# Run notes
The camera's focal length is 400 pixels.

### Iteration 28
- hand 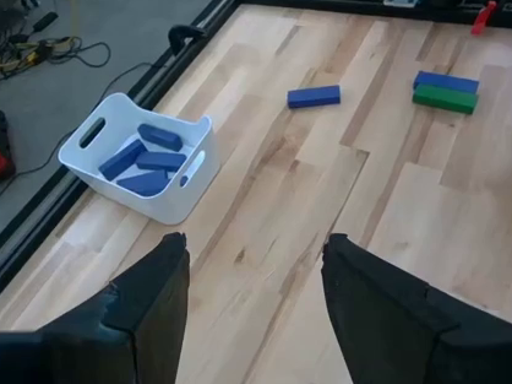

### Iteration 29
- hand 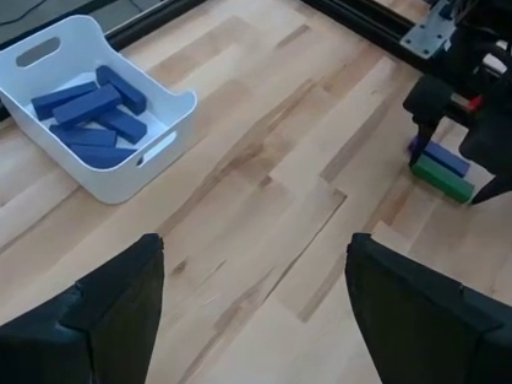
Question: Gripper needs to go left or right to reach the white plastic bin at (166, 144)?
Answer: left

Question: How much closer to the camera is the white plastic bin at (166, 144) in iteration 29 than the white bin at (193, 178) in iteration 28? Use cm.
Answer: 8.8 cm

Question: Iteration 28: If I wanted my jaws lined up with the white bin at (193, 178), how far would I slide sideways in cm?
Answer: 4.6 cm to the left

